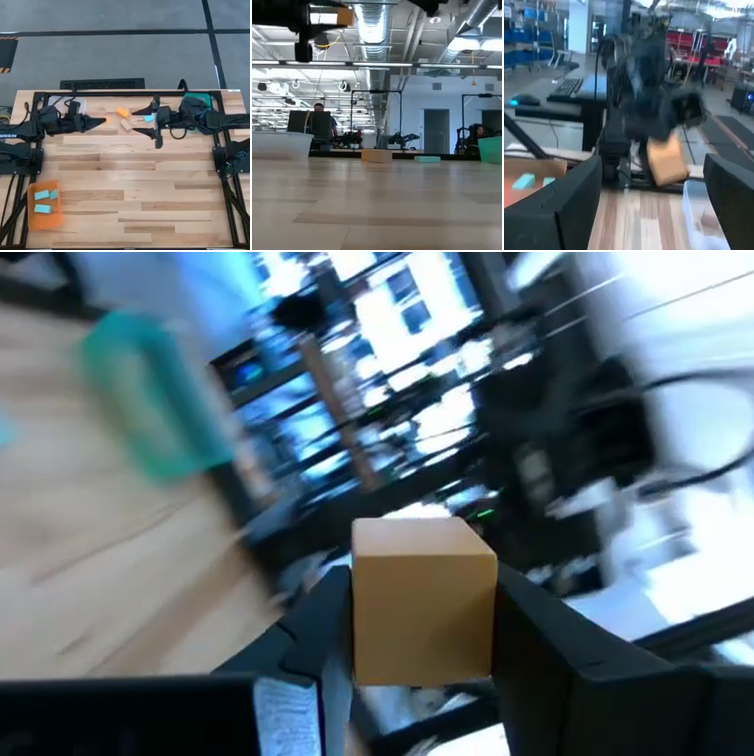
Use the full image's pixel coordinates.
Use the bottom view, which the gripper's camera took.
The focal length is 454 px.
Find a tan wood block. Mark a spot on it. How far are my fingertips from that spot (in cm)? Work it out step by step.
Where the fingertips would meet: pixel (412, 588), depth: about 11.0 cm
Tan wood block: pixel (424, 595), depth: about 9.5 cm
Ahead = object depth - fingertip depth = 9.5 - 11.0 = -1.5 cm
Right of the fingertips: about 0.1 cm
Down from the fingertips: about -0.1 cm
Distance = sqrt(ahead^2 + right^2 + down^2) = sqrt((-1.5)^2 + 0.1^2 + (-0.1)^2) = 1.5 cm
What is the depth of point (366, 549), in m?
0.098
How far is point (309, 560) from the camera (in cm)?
67.5
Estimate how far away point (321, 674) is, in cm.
6.5
